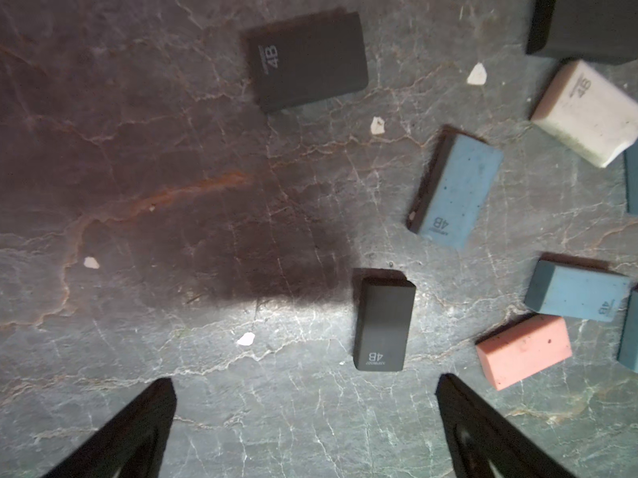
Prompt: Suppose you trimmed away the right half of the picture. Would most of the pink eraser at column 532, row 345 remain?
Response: no

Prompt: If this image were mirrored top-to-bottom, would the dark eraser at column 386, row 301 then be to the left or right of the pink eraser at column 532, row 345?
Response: left

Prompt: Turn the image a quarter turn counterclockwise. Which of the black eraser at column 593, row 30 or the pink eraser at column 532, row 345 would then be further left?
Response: the black eraser

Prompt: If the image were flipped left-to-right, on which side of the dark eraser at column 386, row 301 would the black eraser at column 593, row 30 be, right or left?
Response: left

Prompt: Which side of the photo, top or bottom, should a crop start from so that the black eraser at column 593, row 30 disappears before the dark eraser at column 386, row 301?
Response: top

